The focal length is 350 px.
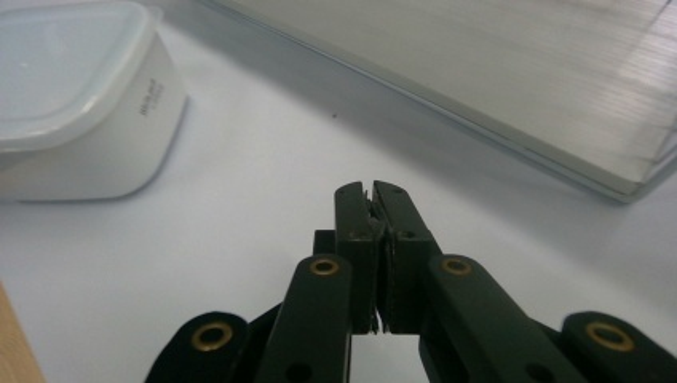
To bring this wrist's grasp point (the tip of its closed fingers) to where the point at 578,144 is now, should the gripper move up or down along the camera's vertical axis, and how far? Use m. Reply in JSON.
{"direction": "up", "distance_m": 0.030}

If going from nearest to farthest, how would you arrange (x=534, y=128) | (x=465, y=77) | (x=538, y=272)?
1. (x=538, y=272)
2. (x=534, y=128)
3. (x=465, y=77)

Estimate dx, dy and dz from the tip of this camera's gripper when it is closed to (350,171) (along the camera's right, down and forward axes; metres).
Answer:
(-0.001, -0.018, 0.091)

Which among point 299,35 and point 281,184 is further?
point 299,35

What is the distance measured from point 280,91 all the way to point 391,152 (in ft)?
0.318

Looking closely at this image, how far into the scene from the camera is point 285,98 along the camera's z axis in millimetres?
245

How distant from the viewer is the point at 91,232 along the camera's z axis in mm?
201

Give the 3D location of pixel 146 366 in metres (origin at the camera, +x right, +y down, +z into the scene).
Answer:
(-0.088, 0.081, 0.158)

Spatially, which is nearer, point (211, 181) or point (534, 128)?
point (534, 128)

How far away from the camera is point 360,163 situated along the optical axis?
0.206 metres

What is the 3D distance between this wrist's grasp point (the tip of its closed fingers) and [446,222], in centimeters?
8.3

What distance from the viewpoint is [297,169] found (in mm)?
209

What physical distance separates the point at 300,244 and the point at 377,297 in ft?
0.343

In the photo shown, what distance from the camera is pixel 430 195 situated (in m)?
0.189

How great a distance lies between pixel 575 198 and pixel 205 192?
20.4 centimetres

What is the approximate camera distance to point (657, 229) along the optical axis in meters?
0.164

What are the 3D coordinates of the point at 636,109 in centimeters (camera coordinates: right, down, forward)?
(15.9, -4.4, 18.4)

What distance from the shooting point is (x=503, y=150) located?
0.652ft

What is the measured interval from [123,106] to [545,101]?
0.754ft

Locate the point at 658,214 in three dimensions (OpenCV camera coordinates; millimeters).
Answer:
(156, 11, 167)

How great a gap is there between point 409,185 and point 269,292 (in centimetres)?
9.4

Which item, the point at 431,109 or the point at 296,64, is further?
the point at 296,64

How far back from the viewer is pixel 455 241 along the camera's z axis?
17.3 cm

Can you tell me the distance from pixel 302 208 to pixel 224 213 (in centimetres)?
4.6

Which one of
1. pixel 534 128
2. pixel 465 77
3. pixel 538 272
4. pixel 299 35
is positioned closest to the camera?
pixel 538 272

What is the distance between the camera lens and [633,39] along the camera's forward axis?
21.4 centimetres

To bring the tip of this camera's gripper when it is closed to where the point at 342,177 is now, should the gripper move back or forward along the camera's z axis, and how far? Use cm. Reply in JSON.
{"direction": "forward", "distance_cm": 8.9}
